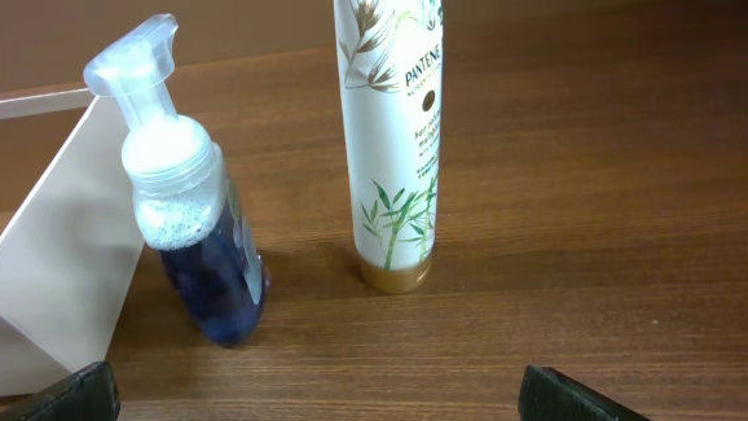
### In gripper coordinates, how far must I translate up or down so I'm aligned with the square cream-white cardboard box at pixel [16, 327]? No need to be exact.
down 5 centimetres

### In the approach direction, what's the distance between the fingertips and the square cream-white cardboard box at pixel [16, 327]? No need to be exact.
approximately 9 centimetres

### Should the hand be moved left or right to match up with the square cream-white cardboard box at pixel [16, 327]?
left

